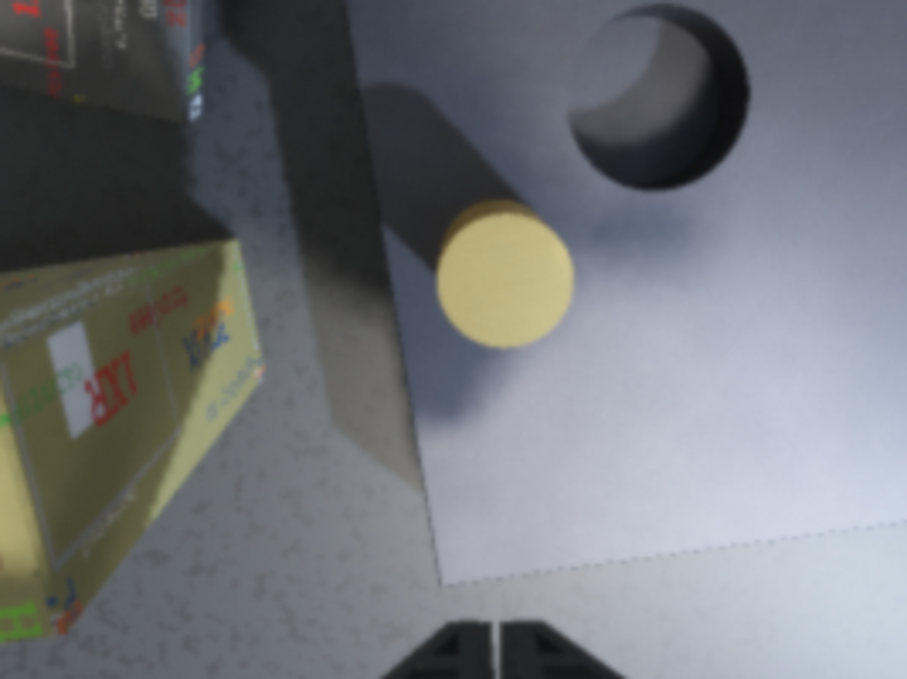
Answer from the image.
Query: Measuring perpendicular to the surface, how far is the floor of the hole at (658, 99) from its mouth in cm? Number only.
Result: 2
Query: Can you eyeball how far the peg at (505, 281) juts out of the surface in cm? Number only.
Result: 3
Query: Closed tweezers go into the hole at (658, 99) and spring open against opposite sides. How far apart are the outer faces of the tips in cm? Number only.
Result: 4
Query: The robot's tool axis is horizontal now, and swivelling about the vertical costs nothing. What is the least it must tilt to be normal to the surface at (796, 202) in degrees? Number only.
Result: 90
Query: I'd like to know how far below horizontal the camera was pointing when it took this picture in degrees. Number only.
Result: 76
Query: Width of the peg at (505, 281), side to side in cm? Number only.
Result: 2
